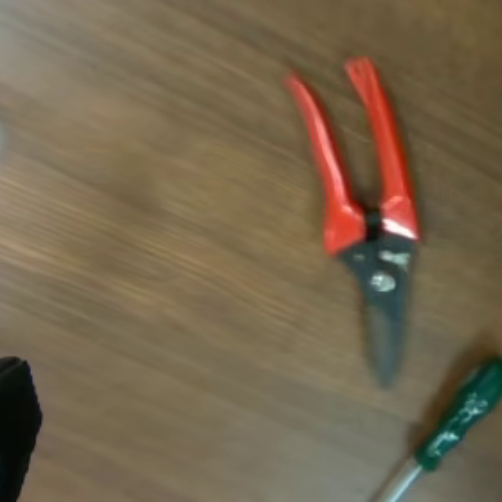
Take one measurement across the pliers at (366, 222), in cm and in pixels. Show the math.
Actual size ≈ 4.8 cm
Edges: (325, 232), (414, 212)
Size in pixels = √((414 − 325)² + (232 − 212)²) = 91 px
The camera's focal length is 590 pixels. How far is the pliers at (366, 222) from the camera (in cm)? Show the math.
Distance from the camera = focal length × actual size ÷ size in pixels = 590 × 4.8 ÷ 91 = 31.1 cm
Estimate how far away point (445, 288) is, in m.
0.327
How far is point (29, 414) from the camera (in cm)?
9.4
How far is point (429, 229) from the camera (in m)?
0.325
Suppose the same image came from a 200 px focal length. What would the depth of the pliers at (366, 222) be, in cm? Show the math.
Distance from the camera = focal length × actual size ÷ size in pixels = 200 × 4.8 ÷ 91 = 10.5 cm
